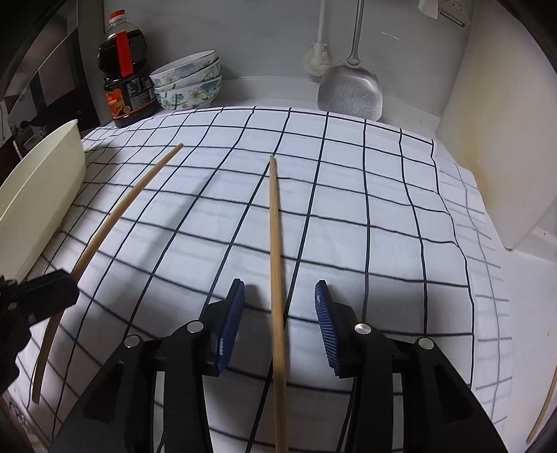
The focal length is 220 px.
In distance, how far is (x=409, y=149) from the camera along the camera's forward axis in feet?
0.708

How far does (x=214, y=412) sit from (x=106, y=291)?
11.5 cm

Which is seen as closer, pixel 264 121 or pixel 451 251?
pixel 451 251

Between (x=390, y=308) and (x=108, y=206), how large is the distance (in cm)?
26.4

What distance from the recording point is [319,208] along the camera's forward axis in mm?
169

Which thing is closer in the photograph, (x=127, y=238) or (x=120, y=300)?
(x=120, y=300)

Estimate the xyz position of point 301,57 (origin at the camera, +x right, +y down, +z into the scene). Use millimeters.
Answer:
(38, -290, 285)

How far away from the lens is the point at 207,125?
24.7 centimetres

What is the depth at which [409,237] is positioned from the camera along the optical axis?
0.489 feet

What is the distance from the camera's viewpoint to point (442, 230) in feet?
0.499

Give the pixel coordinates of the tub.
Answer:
(40, 192)

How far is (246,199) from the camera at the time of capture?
6.84 inches

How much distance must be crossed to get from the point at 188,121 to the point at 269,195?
0.612 feet

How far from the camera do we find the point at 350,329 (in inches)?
2.96

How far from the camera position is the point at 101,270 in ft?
0.422

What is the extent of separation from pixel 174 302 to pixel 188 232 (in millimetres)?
55

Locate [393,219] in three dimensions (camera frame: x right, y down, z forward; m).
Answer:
(0.095, -0.006, 0.161)

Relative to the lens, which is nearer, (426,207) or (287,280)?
(287,280)
